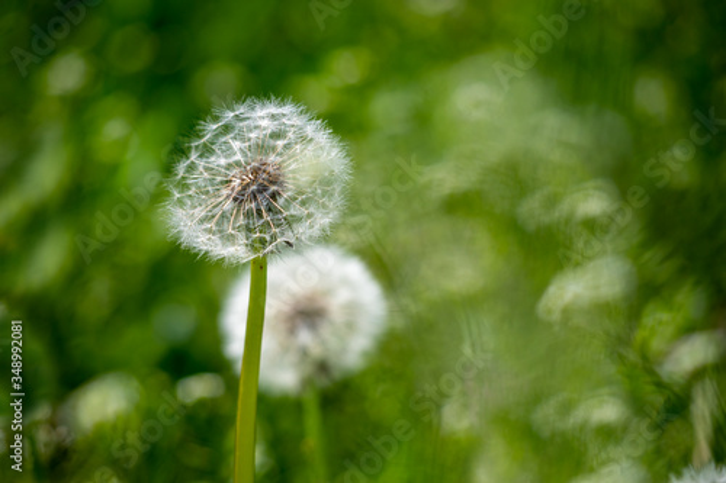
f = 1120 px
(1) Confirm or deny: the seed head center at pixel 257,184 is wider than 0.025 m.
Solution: No.
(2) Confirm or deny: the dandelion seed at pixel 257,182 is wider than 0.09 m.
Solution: No.
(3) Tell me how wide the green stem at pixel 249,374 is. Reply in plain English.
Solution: Maybe 0.004 m.
